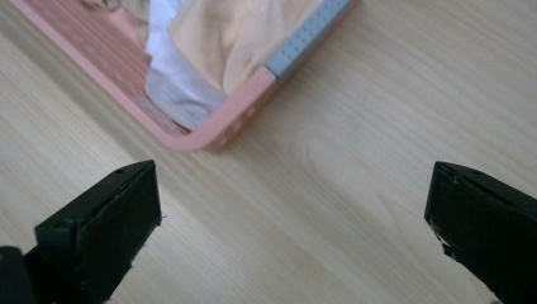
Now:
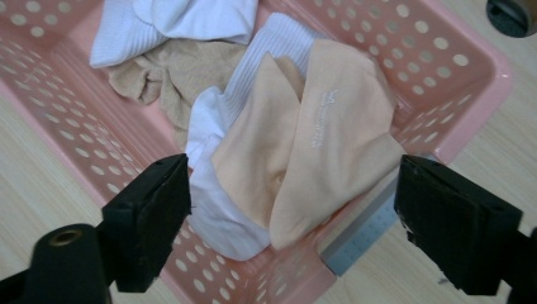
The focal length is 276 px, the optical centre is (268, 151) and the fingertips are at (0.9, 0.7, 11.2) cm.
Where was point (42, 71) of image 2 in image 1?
out of view
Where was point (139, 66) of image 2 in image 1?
out of view
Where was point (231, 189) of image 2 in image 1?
[186, 47]
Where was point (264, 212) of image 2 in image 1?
[220, 76]
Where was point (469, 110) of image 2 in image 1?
out of view
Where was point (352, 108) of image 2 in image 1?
out of view
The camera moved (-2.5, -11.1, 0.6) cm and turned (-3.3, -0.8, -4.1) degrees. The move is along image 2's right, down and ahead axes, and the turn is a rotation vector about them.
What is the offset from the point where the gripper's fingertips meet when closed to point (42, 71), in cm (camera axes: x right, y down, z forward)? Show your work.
Match in image 1: out of view, so can't triangulate
Estimated depth ~ 21.0 cm
Right of the camera ~ -17.3 cm
Down from the camera ~ -6.2 cm
Offset = (right, down, depth) - fingertips = (-17.3, -6.2, 21.0) - (0.9, 0.7, 11.2) = (-18.2, -6.9, 9.8) cm
If I closed now, would that point be between the fingertips? no
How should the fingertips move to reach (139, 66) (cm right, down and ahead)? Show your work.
Match in image 1: out of view, so can't triangulate
Estimated depth ~ 22.8 cm
Right of the camera = (x - centre x) * depth / focal length = (139 - 268) * 22.8 / 276 = -10.7 cm
Down from the camera = (y - centre y) * depth / focal length = (66 - 151) * 22.8 / 276 = -7.0 cm
Offset = (right, down, depth) - fingertips = (-10.7, -7.0, 22.8) - (0.9, 0.7, 11.2) = (-11.6, -7.7, 11.6) cm
If I closed now, would that point be between the fingertips? no
